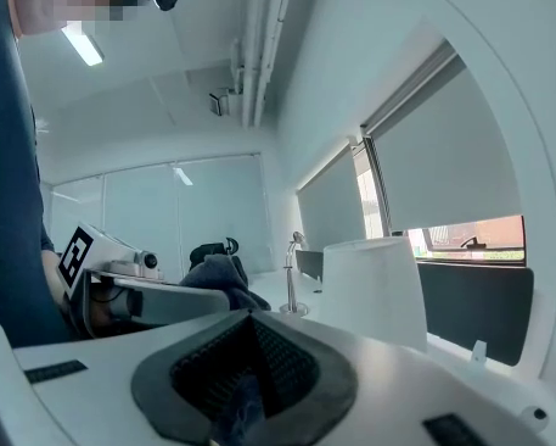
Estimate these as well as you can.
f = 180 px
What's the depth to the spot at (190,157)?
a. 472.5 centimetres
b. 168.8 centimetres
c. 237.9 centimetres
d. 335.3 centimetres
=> c
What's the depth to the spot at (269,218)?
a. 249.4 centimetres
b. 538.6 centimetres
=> a
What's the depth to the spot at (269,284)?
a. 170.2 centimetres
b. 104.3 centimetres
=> a
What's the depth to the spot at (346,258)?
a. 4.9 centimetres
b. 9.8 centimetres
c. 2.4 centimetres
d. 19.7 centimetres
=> d
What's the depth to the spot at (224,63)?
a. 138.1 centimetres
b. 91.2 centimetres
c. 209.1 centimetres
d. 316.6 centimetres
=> c
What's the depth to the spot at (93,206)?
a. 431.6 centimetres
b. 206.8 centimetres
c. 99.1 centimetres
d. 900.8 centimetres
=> b
